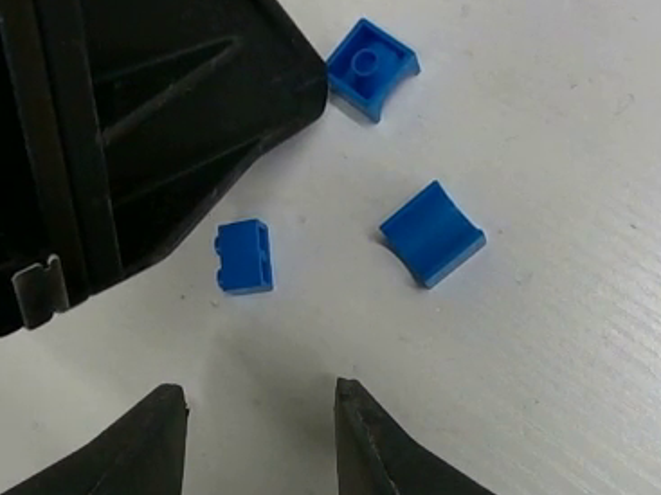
Operator: If columns are counted from the image's right edge, is the tiny blue brick at (371, 62)'s column number minus the blue plastic arch brick at (242, 242)'s negative or positive? Answer in JSON.
Robot: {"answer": "negative"}
Operator: A tight bounding box around the tiny blue brick at (371, 62) must grow to also include the blue plastic arch brick at (242, 242). Which side edge has to be pushed outward, the right or left one? Answer in JSON.
Robot: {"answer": "left"}
